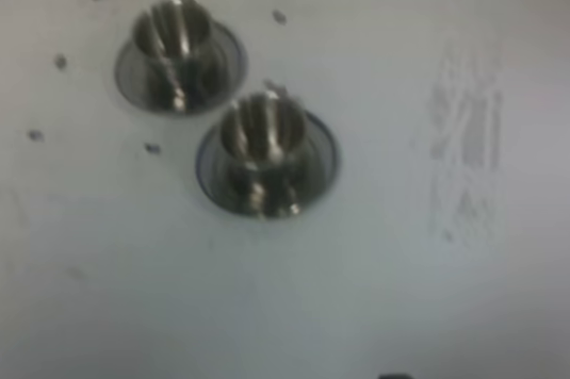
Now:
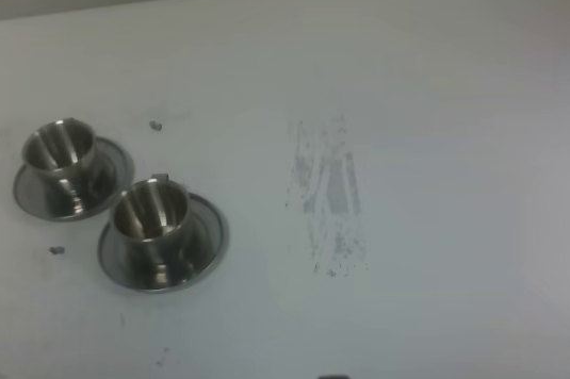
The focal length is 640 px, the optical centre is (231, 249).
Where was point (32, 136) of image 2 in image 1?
[143, 13]
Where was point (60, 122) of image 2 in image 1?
[177, 2]
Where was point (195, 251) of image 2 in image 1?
[301, 178]
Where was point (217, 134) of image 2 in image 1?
[348, 40]
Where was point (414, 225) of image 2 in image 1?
[558, 198]
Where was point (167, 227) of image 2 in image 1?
[275, 147]
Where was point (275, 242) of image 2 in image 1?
[392, 186]
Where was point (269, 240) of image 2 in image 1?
[385, 182]
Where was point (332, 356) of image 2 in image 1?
[433, 332]
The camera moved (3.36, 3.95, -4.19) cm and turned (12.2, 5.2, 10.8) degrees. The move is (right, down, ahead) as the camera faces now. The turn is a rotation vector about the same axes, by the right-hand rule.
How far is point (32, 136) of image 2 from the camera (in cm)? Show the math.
Match in image 1: (143, 13)
Lens distortion: small
Corrected for the turn = (143, 13) rotated by (-12.2, -5.2, -10.8) degrees = (60, 180)
Shift in y = 180 - 136 = 44 px
Pixels from centre = 180 - 249 = -69 px
Depth = (focal length · move down - pixels from centre · move ahead) / shift = (640 · 3.95 - (-69) · (-4.19)) / 44 = (2528 - 289.11) / 44 = 2238.89 / 44 = 50.9 cm
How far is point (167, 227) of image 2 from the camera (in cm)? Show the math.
Match in image 1: (275, 147)
Lens distortion: small
Corrected for the turn = (275, 147) rotated by (-12.2, -5.2, -10.8) degrees = (210, 283)
Shift in y = 283 - 227 = 56 px
Pixels from centre = 283 - 249 = 34 px
Depth = (focal length · move down - pixels from centre · move ahead) / shift = (640 · 3.95 - 34 · (-4.19)) / 56 = (2528 - (-142.46)) / 56 = 2670.46 / 56 = 47.7 cm
